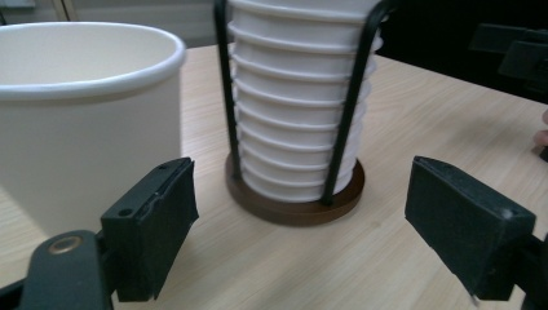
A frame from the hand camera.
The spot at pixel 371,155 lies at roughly 0.259 meters from the camera.
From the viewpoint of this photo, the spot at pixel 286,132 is 0.156 meters away.
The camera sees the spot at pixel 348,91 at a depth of 0.139 meters.
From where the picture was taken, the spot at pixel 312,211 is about 0.178 meters away.
